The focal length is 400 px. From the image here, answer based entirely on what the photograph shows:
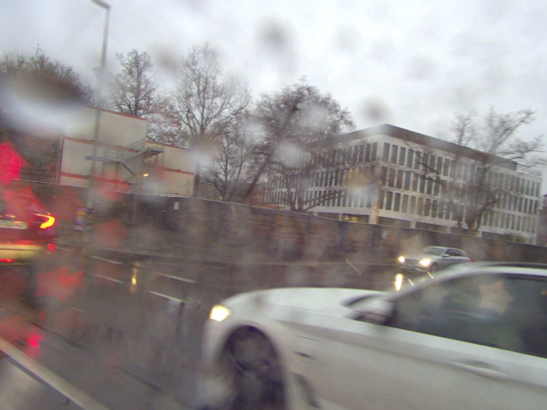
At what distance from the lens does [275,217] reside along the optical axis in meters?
21.6

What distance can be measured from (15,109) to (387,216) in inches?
2041

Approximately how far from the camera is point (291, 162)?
2202 centimetres

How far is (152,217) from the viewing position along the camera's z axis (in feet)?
83.5

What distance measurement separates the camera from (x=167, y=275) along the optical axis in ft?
32.1

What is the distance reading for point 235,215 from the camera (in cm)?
2072

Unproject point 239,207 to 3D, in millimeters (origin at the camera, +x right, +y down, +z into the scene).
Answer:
(-1755, 126, 20809)

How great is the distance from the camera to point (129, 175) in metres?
35.5

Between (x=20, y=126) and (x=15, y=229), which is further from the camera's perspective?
(x=20, y=126)

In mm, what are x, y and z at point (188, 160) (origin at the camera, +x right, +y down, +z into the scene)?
(-10546, -5293, 50459)

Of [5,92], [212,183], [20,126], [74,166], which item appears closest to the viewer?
[74,166]

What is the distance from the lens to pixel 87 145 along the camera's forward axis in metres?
34.0

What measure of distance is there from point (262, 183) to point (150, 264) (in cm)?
1302

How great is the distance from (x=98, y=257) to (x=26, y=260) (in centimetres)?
2238

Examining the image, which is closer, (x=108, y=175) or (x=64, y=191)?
(x=64, y=191)

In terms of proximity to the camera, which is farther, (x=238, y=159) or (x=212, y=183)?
(x=212, y=183)

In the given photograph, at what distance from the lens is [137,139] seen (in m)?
35.7

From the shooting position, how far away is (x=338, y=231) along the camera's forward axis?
23782 mm

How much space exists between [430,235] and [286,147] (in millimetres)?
13167

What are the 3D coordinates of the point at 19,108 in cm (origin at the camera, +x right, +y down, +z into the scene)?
(-2491, -904, 4140)

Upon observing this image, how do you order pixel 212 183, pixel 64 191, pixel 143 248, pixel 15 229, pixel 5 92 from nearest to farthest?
pixel 15 229 < pixel 143 248 < pixel 64 191 < pixel 5 92 < pixel 212 183

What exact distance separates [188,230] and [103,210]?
858 cm

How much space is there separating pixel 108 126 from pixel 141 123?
2.71m
